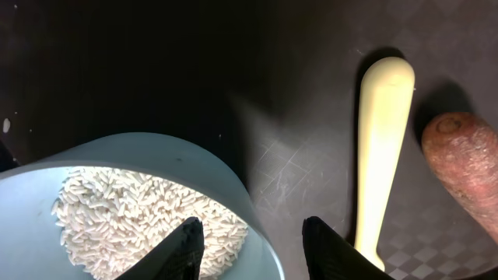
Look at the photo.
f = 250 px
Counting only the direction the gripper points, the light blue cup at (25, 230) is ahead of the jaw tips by 0.6 cm.
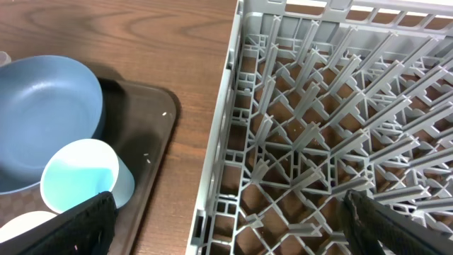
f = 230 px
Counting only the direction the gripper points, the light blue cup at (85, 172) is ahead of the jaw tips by 14.9 cm.
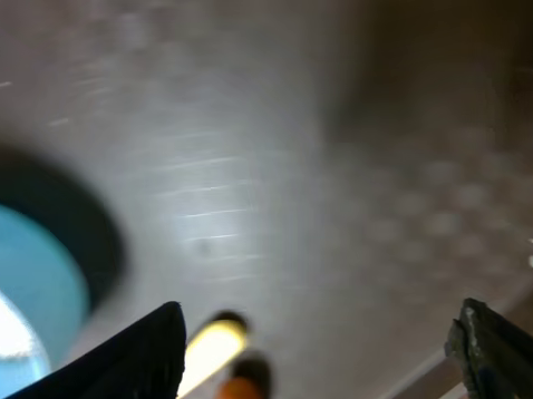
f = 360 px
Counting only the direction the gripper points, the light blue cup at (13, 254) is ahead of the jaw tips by 6.1 cm.
